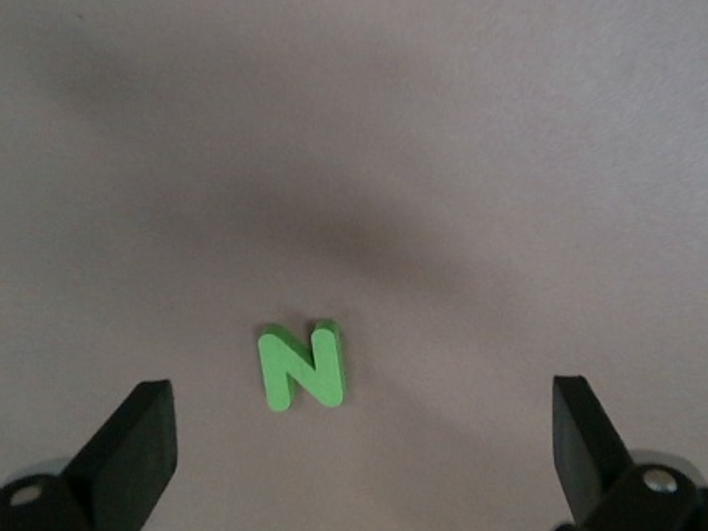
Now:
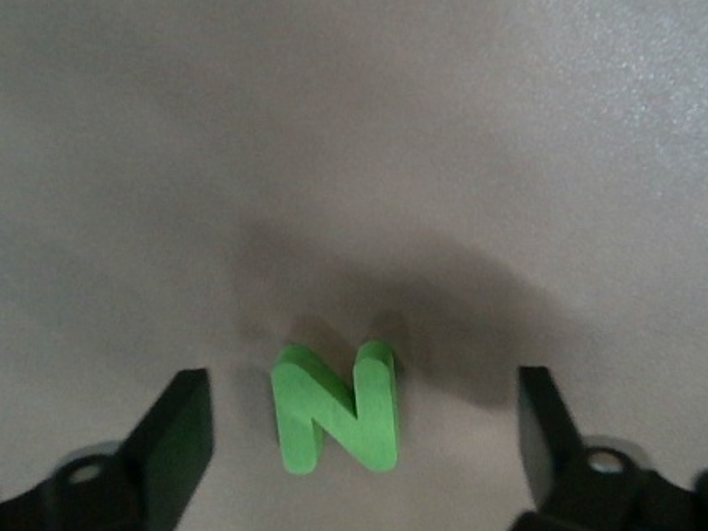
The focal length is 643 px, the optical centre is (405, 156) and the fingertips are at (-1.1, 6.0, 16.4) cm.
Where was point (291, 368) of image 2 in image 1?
[271, 337]
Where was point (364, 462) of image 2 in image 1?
[321, 400]
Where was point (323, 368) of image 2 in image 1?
[292, 337]
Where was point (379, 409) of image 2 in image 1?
[329, 364]
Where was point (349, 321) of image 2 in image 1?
[310, 302]
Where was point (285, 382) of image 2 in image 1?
[267, 348]
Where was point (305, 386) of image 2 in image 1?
[280, 349]
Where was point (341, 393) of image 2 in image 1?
[304, 353]
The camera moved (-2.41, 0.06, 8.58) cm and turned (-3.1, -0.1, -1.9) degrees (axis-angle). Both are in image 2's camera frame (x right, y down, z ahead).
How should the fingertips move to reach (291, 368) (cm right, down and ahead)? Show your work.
In image 1: (271, 337)
Lens distortion: small
Corrected for the turn = (271, 337) rotated by (3.1, 0.1, 1.9) degrees = (269, 295)
Shift in y = 295 - 368 = -73 px
Pixels from centre = 295 - 156 = 139 px
Depth = (focal length * move down - pixels from centre * move ahead) / shift = (643 * 0.06 - 139 * 8.58) / (-73) = (38.58 - 1192.62) / (-73) = -1154.04 / (-73) = 15.8 cm
Right of the camera = (x - centre x) * depth / focal length = (291 - 405) * 15.8 / 643 = -2.8 cm
Down from the camera = (y - centre y) * depth / focal length = (368 - 156) * 15.8 / 643 = 5.2 cm
From the fingertips = (right, down, depth) - fingertips = (-2.8, 5.2, 15.8) - (-1.1, 6.0, 16.4) = (-1.7, -0.8, -0.6) cm
Would closing now pinch that exact spot? yes
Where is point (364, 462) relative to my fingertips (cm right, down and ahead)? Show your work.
In image 1: (321, 400)
Lens distortion: small
Corrected for the turn = (321, 400) rotated by (3.1, 0.1, 1.9) degrees = (316, 358)
Shift in y = 358 - 462 = -104 px
Pixels from centre = 358 - 156 = 202 px
Depth = (focal length * move down - pixels from centre * move ahead) / shift = (643 * 0.06 - 202 * 8.58) / (-104) = (38.58 - 1733.16) / (-104) = -1694.58 / (-104) = 16.3 cm
Right of the camera = (x - centre x) * depth / focal length = (364 - 405) * 16.3 / 643 = -1.0 cm
Down from the camera = (y - centre y) * depth / focal length = (462 - 156) * 16.3 / 643 = 7.8 cm
From the fingertips = (right, down, depth) - fingertips = (-1.0, 7.8, 16.3) - (-1.1, 6.0, 16.4) = (0.1, 1.8, -0.1) cm
Would closing now pinch that exact spot? maybe
